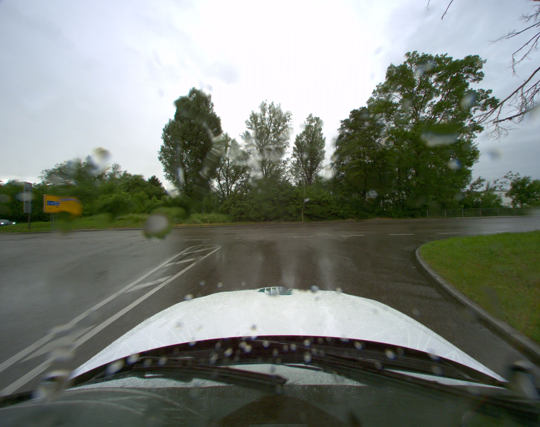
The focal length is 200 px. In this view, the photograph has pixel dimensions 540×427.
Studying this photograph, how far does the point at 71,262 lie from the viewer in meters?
6.61

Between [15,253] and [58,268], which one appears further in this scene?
[15,253]

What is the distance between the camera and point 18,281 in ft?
15.7

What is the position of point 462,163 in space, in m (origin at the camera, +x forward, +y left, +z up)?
(24.20, -22.56, 5.75)

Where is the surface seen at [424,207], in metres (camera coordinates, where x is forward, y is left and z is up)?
(25.64, -19.17, 0.63)

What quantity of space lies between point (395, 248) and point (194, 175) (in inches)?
1281

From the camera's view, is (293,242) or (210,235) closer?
(293,242)

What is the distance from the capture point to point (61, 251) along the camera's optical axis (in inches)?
342

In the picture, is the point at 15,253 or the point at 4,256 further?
the point at 15,253

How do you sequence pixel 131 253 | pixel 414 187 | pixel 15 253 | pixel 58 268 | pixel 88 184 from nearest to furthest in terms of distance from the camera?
pixel 58 268
pixel 131 253
pixel 15 253
pixel 414 187
pixel 88 184

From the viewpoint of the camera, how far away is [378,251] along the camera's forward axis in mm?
7413

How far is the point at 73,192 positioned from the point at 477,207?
69.9 metres

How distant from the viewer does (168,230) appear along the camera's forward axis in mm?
24150

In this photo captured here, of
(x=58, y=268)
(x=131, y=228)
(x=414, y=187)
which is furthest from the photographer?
(x=414, y=187)

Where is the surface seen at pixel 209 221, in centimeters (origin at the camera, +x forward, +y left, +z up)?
(2428, 773, -114)

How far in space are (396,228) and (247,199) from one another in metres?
17.6

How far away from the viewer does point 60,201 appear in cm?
2413

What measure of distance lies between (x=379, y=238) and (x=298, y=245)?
15.4 feet

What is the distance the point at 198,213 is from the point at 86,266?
26.0 meters

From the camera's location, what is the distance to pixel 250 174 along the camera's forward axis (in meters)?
53.7

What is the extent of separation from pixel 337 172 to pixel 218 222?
15.8 m

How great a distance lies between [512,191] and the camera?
1212 inches

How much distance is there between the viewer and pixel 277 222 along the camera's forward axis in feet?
78.5
